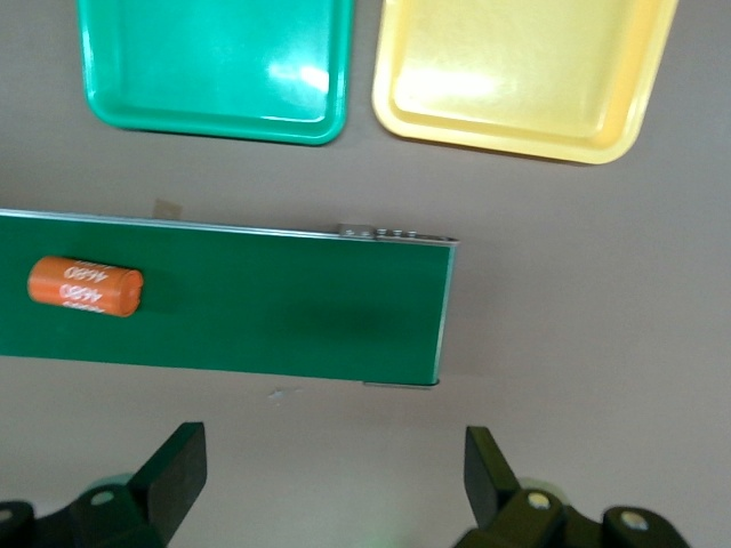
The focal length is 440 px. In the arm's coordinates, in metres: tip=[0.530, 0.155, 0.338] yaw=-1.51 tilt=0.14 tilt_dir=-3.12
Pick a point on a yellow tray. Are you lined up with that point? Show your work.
Yellow tray: pixel (549, 79)
Where the gripper would land: (355, 266)
Error right in the image ≈ 0.198 m
Error up in the image ≈ 0.177 m
Image right, in the arm's axes = (cos(yaw), sin(yaw)) = (cos(-1.51), sin(-1.51)) = (0.061, -0.998)
Image up, in the arm's axes = (-sin(yaw), cos(yaw)) = (0.998, 0.061)
Move = error right · image right + error up · image up = 0.198 · (0.061, -0.998) + 0.177 · (0.998, 0.061) = (0.189, -0.187) m
Goal = tip + move = (0.530, 0.155) + (0.189, -0.187) = (0.719, -0.032) m
Length of the move = √(0.189² + (-0.187)²) = 0.266 m
Lined up (within 0.02 m)? 0.266 ≥ 0.02, so no
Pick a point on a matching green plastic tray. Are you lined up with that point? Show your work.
Matching green plastic tray: pixel (242, 69)
Where the gripper would land: (355, 266)
Error right in the image ≈ -0.111 m
Error up in the image ≈ 0.190 m
Image right, in the arm's axes = (cos(yaw), sin(yaw)) = (cos(-1.51), sin(-1.51)) = (0.061, -0.998)
Image up, in the arm's axes = (-sin(yaw), cos(yaw)) = (0.998, 0.061)
Move = error right · image right + error up · image up = -0.111 · (0.061, -0.998) + 0.190 · (0.998, 0.061) = (0.183, 0.122) m
Goal = tip + move = (0.530, 0.155) + (0.183, 0.122) = (0.713, 0.277) m
Length of the move = √(0.183² + 0.122²) = 0.220 m
Lined up (within 0.02 m)? 0.220 ≥ 0.02, so no
